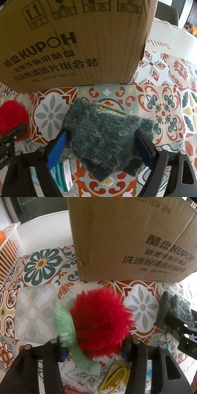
Input: Given 3 centimeters, is the cardboard box seen at column 133, row 239 nearer the camera than that?
Output: no
Input: Would the spot at column 31, row 233 be farther from the viewpoint than the spot at column 25, row 332?
Output: yes
Input: distance from camera to the patterned tablecloth seen at column 35, row 312? Tell me briefly.
Output: It's about 13 centimeters away.
Input: Has the spot at column 84, row 235 got more than 3 centimeters of space between it and the camera?
Output: yes
Input: Which has the lower depth value, the spot at column 134, row 307 or the spot at column 166, row 254? Tell me briefly.
Output: The spot at column 166, row 254 is closer to the camera.
Input: Straight-line distance, the cardboard box seen at column 133, row 239 to the spot at column 31, row 233? Tell me briefly.
Output: roughly 34 centimeters
Input: Find the distance between the spot at column 60, row 251 and the camera. Tell me briefly.
Output: I'd estimate 17 centimeters.
Input: I want to know how far the spot at column 135, row 284 is from the camera. Tell me briefly.
Output: It's roughly 16 centimeters from the lens.
